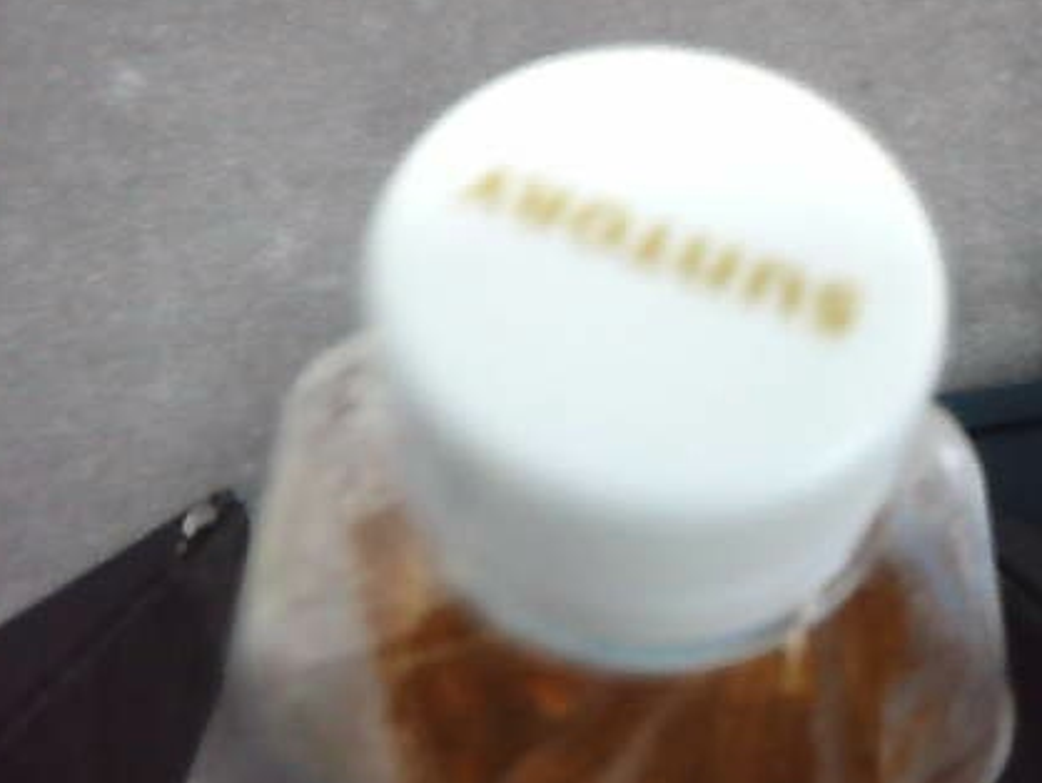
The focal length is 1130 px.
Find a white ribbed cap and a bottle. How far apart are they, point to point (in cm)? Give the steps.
White ribbed cap: at (656, 300), depth ≈ 6.0 cm
Bottle: at (624, 549), depth ≈ 5.8 cm
Offset in the image plane ≈ 1.3 cm
Depth offset = 6.0 − 5.8 = 0.2 cm
Distance = √(offset in the image plane² + depth offset²) = √(1.3² + 0.2²) = 1.3 cm
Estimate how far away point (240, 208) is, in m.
0.321
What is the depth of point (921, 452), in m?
0.108
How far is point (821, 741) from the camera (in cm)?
8.5
